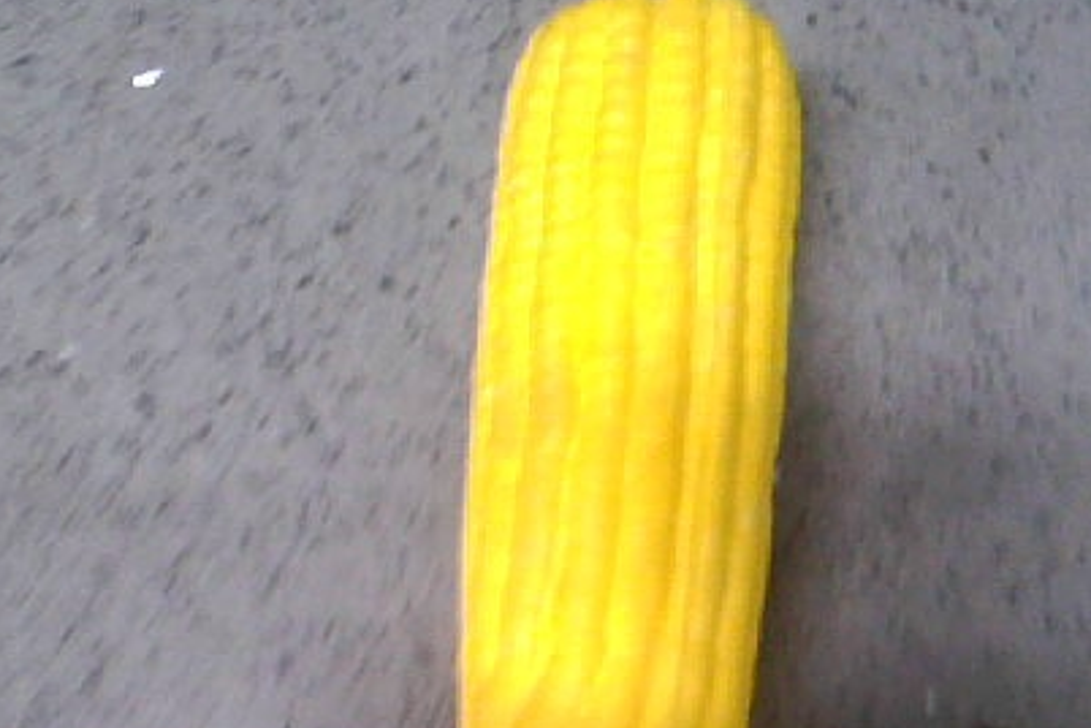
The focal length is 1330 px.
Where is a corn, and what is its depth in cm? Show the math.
Location: (636, 286)
Edge pixels: (462, 580), (760, 603)
Size in pixels = √((760 - 462)² + (603 - 580)²) = 299 px
True size ≈ 4.6 cm
Depth = focal length · true size / size in pixels = 1330 · 4.6 / 299 = 20.5 cm
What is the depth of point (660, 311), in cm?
20.6
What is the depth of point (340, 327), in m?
0.25
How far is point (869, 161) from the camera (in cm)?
26.1
